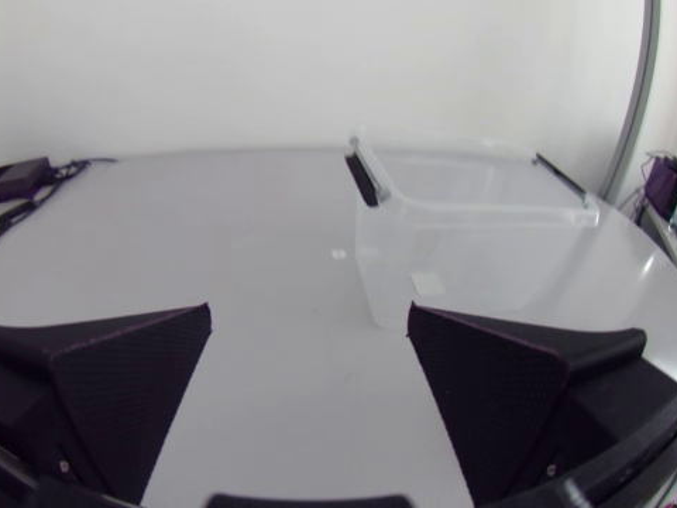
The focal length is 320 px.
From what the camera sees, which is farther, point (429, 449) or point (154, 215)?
point (154, 215)

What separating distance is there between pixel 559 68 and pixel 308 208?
0.917 meters

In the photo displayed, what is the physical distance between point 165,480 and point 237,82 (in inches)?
27.49

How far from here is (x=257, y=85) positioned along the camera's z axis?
0.608 m

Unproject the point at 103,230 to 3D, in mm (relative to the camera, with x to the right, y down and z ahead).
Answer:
(-390, -32, 429)

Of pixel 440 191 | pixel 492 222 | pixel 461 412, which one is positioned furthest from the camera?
pixel 440 191

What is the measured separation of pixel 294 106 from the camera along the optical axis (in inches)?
26.01

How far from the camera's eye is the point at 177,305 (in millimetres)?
347

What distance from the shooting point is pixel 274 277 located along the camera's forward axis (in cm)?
40.6

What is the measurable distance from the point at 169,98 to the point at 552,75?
1076 millimetres

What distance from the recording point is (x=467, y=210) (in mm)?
237

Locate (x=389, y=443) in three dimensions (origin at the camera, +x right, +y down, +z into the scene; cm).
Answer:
(5.1, 17.6, 25.8)

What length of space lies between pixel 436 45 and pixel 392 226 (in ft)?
2.045

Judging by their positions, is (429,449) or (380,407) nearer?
(429,449)

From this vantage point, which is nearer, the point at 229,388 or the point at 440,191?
the point at 229,388

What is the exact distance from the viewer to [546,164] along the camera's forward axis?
1.190 feet

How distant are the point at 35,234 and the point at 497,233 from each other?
706 mm

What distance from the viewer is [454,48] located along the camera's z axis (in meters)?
0.632

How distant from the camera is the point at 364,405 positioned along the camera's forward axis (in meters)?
0.288

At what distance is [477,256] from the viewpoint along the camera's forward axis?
29.1 centimetres

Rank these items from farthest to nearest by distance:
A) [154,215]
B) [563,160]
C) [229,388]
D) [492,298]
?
[563,160] → [154,215] → [492,298] → [229,388]

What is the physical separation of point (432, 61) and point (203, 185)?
1.962ft

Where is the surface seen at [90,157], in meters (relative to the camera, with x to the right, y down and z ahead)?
(-0.614, -0.233, 0.595)
